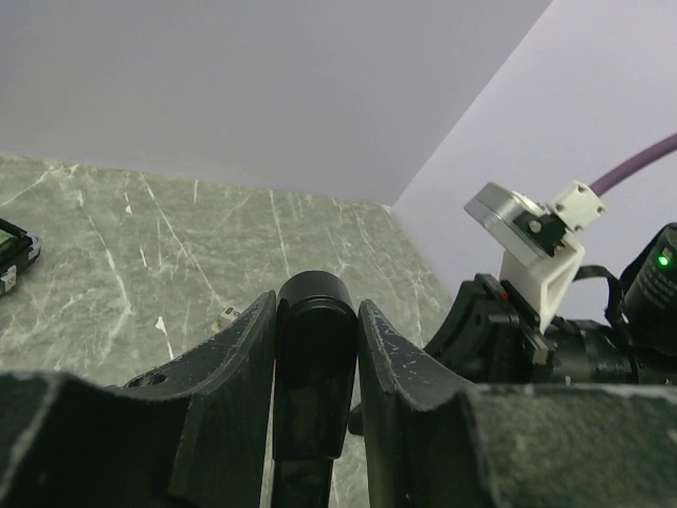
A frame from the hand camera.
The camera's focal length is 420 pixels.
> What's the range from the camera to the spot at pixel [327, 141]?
Roughly 78.7 centimeters from the viewpoint.
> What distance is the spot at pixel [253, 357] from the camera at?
About 10.3 centimeters.
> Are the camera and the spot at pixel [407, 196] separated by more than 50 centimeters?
Yes
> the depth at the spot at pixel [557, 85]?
About 75.7 centimeters.
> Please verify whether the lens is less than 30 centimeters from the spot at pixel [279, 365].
Yes
